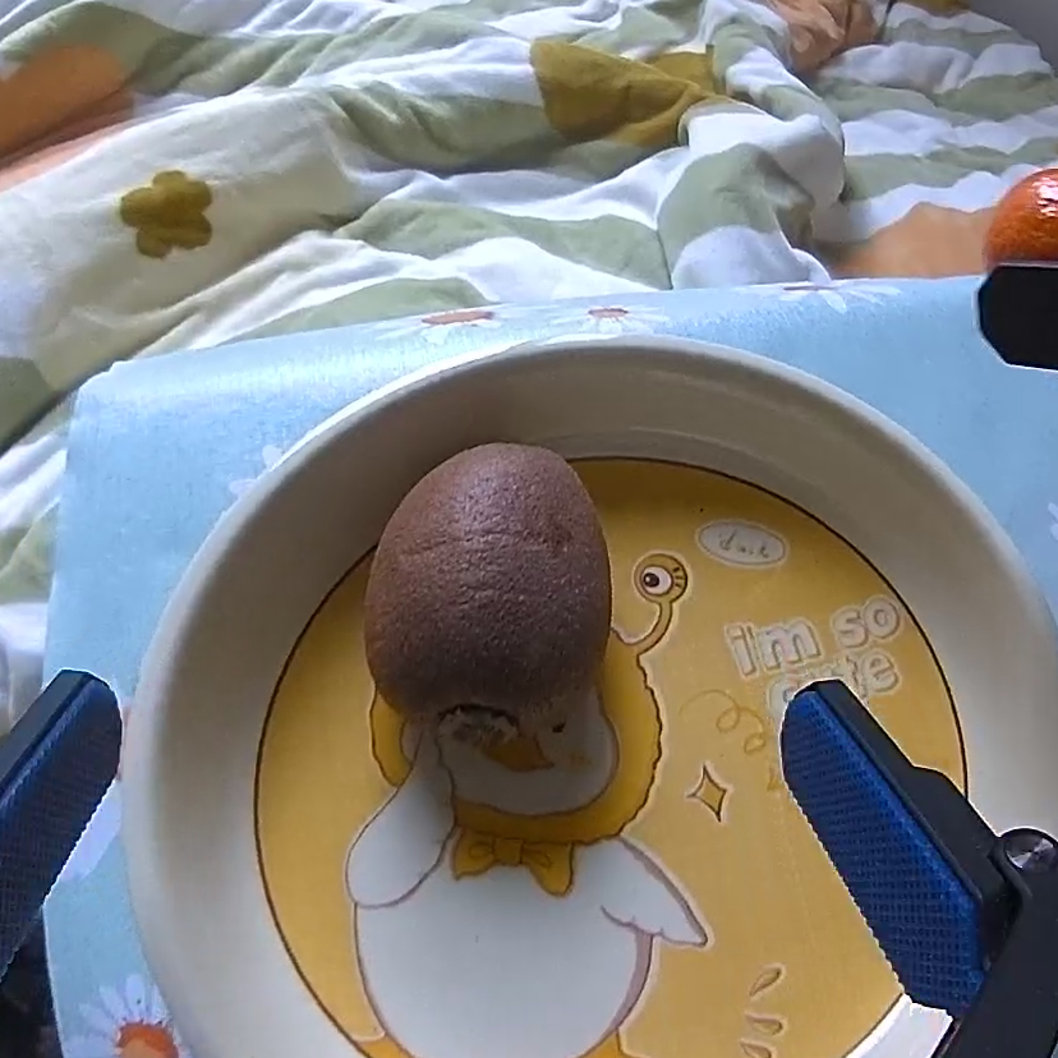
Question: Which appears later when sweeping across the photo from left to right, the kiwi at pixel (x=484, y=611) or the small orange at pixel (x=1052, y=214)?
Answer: the small orange

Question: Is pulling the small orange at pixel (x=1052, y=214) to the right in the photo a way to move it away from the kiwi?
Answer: yes

